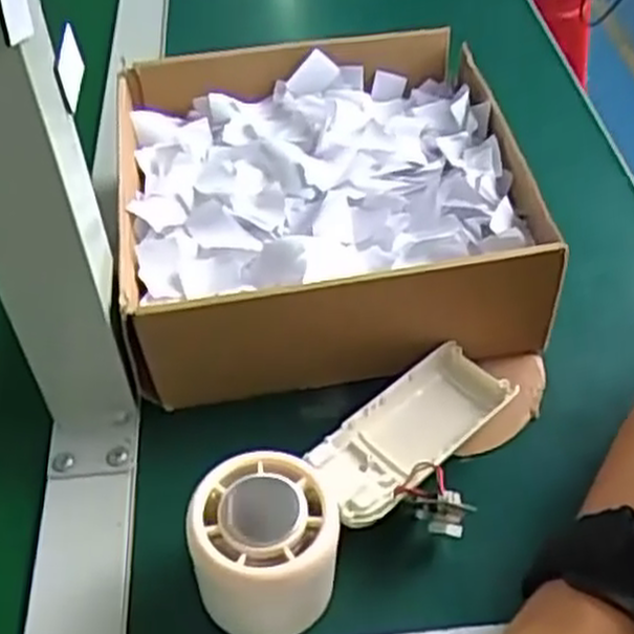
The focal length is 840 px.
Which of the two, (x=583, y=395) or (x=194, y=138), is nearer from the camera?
(x=583, y=395)

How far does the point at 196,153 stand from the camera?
470 millimetres

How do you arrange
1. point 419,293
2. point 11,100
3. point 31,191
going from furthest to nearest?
point 419,293 → point 31,191 → point 11,100

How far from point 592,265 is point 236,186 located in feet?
0.684

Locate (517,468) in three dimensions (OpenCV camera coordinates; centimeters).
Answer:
(9.2, 7.0, 38.6)

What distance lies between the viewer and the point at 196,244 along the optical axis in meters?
0.403

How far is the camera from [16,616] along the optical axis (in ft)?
1.438

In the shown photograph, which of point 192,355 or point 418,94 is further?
point 418,94

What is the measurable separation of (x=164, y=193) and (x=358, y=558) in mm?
210

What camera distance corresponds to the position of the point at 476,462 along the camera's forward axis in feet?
1.267

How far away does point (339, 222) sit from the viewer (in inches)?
16.32

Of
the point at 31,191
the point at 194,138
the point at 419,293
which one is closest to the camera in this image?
the point at 31,191

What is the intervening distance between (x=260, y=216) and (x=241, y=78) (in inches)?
5.39

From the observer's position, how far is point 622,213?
51.5 centimetres

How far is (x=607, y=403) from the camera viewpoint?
16.02 inches

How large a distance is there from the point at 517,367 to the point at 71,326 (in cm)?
21.5

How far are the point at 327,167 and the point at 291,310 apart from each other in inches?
4.14

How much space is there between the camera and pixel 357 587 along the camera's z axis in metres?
0.341

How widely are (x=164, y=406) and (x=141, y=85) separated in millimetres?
202

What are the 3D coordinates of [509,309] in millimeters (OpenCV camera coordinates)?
(91, -3, 396)

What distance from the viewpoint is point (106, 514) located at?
14.79 inches

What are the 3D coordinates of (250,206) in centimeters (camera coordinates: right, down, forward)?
(-3.3, -5.6, 42.5)

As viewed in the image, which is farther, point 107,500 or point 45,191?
point 107,500
